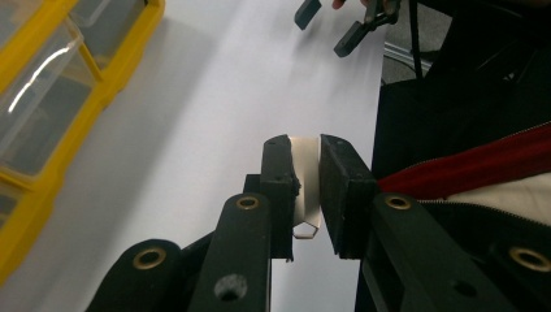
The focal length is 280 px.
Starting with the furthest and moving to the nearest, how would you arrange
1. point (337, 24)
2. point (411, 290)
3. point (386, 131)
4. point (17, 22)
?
point (337, 24) > point (386, 131) > point (17, 22) > point (411, 290)

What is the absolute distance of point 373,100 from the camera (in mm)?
380

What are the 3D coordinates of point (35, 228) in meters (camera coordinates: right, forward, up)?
(-0.206, 0.240, -0.062)

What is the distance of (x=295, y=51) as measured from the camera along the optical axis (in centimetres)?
38.7

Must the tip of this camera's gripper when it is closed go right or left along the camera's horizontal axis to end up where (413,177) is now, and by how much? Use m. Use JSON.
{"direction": "right", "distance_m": 0.147}

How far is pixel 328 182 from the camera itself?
0.09m

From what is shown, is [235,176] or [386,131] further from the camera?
[386,131]

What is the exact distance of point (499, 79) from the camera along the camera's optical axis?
1.342 feet

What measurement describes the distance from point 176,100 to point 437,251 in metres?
0.32

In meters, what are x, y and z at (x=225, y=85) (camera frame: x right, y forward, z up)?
(-0.062, 0.346, 0.087)

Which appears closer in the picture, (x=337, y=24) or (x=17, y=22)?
(x=17, y=22)

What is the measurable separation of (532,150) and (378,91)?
0.18 m

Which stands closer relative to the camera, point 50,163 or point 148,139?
point 50,163

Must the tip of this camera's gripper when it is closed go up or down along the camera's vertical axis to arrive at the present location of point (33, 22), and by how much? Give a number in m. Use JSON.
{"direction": "up", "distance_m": 0.094}

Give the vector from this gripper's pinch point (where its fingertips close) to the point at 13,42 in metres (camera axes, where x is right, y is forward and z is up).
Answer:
(-0.182, 0.073, 0.077)

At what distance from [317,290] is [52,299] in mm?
231

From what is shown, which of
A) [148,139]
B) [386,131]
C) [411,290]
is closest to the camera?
[411,290]

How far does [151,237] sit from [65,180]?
9.9 cm

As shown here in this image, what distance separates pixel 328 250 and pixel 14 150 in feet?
0.94

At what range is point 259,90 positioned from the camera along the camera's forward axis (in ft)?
1.16

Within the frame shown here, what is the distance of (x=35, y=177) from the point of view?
0.24 metres

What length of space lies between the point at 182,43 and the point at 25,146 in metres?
0.21

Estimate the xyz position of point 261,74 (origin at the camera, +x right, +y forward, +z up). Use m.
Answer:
(-0.018, 0.362, 0.105)

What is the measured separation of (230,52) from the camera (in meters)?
0.37

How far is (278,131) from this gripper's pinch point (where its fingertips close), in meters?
0.23

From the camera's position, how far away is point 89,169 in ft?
0.91

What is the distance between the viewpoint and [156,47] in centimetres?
34.7
